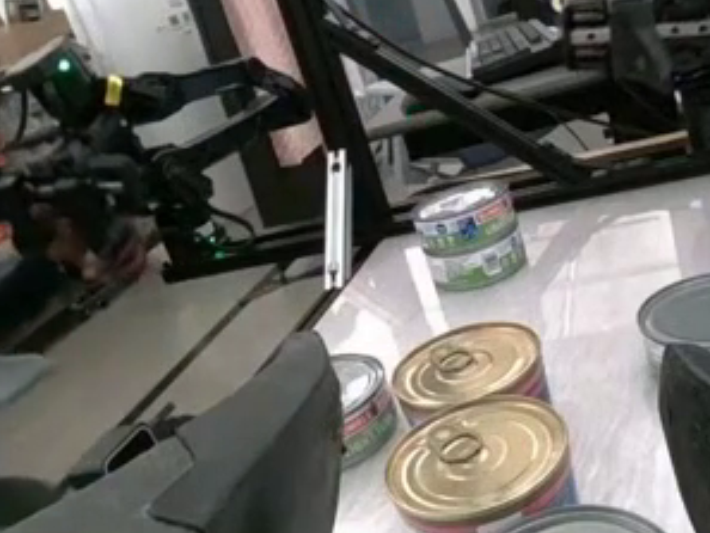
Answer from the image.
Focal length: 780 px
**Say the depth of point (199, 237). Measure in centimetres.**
91.9 centimetres.

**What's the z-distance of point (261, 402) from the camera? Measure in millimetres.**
84 millimetres.

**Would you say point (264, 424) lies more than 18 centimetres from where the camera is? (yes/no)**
No.

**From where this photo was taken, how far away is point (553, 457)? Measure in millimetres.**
329 millimetres.

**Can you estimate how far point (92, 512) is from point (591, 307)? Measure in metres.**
0.508 metres.

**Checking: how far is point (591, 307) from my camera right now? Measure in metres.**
0.534 metres.

